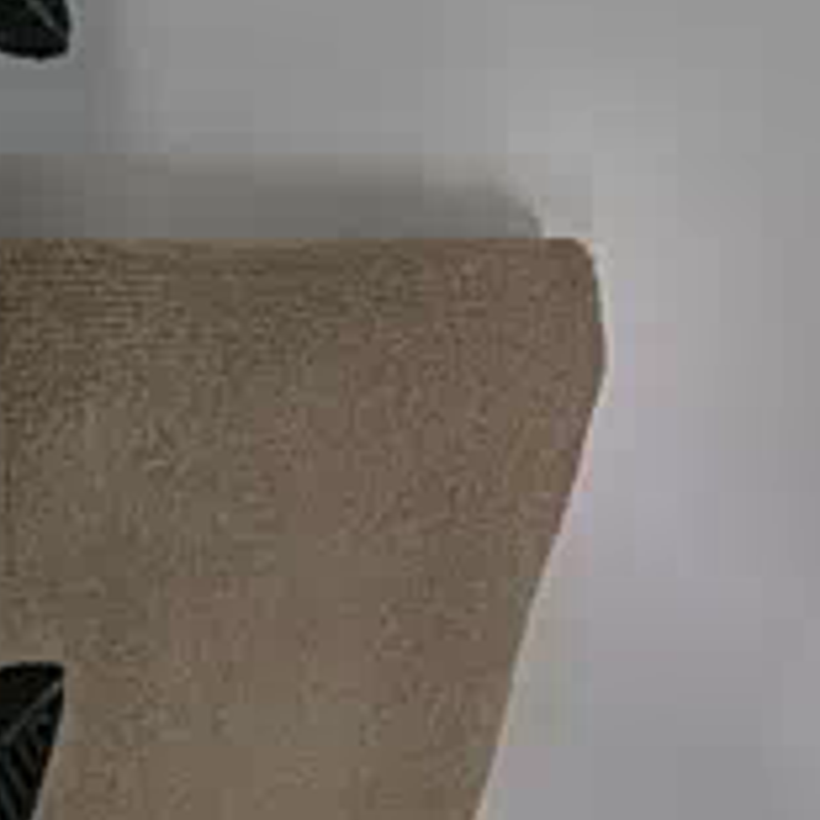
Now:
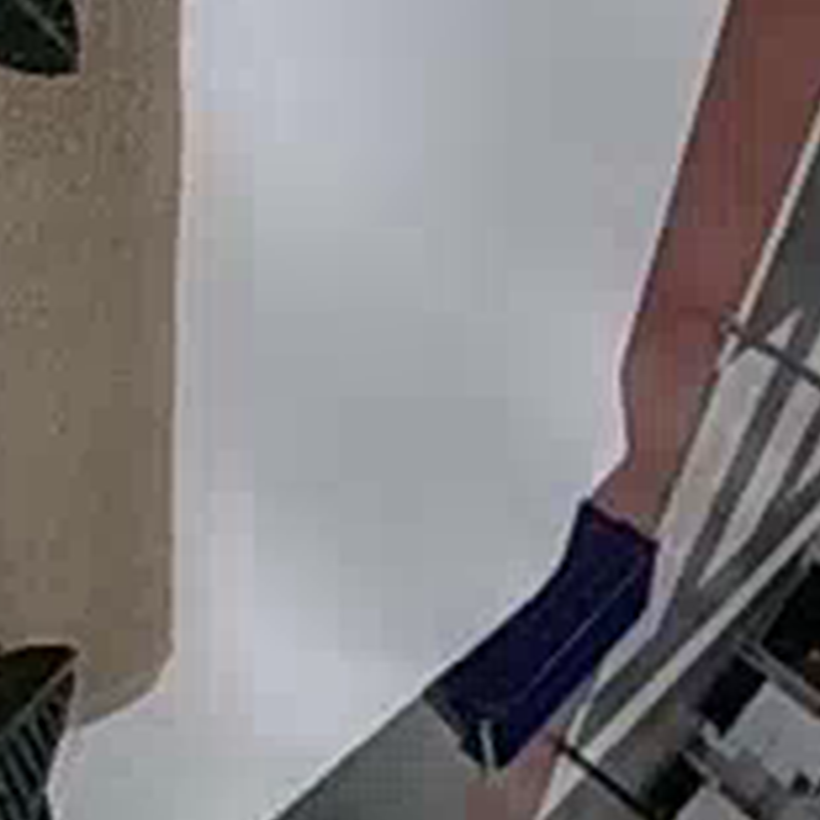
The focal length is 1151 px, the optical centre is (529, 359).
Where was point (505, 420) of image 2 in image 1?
out of view
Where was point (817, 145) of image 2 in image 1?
out of view
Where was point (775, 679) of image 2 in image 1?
out of view
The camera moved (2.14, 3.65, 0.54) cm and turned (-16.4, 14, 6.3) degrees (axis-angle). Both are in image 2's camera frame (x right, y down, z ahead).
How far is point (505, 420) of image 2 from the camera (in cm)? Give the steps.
Same point in image 1: out of view, so can't triangulate
Estimated depth ~ 69.8 cm
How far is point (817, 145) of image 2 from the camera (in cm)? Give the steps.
Same point in image 1: out of view, so can't triangulate
Estimated depth ~ 351.9 cm
